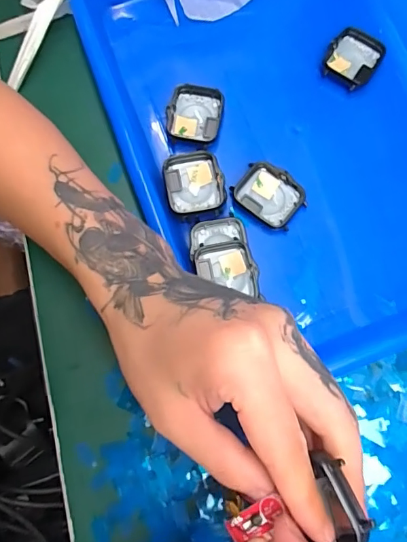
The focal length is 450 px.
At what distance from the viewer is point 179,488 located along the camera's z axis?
282 millimetres

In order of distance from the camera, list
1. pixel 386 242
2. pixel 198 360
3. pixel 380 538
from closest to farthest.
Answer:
1. pixel 198 360
2. pixel 380 538
3. pixel 386 242

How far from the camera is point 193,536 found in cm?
27.5

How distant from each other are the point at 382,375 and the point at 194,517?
148 millimetres

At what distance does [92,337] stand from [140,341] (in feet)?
0.38

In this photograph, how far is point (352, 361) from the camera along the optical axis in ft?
0.89

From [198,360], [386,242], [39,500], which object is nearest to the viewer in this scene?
[198,360]

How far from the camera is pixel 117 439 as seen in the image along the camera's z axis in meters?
0.29

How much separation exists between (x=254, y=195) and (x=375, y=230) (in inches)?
3.63

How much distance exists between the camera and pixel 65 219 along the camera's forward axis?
0.23 metres

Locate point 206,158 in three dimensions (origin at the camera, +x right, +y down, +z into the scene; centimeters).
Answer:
(0.2, -7.7, 30.8)

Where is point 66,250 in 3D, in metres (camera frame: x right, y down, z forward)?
(-0.070, -0.010, 0.232)

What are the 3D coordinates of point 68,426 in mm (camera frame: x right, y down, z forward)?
(-86, 99, 288)

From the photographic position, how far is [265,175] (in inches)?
12.48

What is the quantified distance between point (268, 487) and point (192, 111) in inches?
10.00

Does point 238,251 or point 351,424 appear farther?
point 238,251

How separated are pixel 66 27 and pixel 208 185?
18.0 centimetres

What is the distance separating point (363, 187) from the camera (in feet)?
1.11

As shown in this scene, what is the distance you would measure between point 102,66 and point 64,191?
0.16 meters

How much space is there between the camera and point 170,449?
286 mm

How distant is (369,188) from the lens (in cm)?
33.7

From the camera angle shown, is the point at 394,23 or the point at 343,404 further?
the point at 394,23
